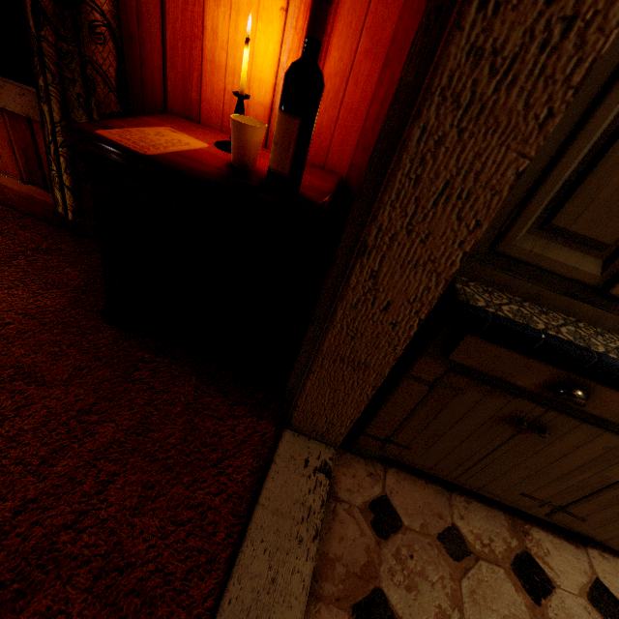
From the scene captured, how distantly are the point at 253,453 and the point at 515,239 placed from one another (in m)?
1.09

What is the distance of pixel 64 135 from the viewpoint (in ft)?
3.01

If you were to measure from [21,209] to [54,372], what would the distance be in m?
1.29

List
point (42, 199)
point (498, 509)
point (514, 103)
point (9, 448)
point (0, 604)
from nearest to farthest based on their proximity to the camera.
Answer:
point (514, 103) < point (0, 604) < point (9, 448) < point (498, 509) < point (42, 199)

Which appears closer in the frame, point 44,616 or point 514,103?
point 514,103

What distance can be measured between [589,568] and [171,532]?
152 cm

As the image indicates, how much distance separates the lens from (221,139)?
121cm

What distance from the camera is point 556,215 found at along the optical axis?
2.39 ft

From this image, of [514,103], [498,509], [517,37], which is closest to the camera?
[517,37]

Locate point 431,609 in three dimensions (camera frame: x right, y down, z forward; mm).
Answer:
(374, 917, 945)

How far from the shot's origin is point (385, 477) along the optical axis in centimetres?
122

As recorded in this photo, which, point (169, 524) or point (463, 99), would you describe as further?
point (169, 524)

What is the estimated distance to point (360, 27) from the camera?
1013mm

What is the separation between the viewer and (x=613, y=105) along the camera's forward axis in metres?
0.60

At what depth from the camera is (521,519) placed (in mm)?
1237

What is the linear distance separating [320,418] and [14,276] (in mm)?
1601

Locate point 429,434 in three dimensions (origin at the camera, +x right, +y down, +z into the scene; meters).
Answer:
(0.41, 0.43, 1.07)

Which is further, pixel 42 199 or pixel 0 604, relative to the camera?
pixel 42 199

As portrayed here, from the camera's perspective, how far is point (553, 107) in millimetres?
503

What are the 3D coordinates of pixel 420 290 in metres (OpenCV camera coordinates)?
(0.27, -0.05, 0.75)

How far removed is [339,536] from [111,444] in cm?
83

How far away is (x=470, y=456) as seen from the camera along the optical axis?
42.4 inches

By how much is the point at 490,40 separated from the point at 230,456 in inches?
50.5
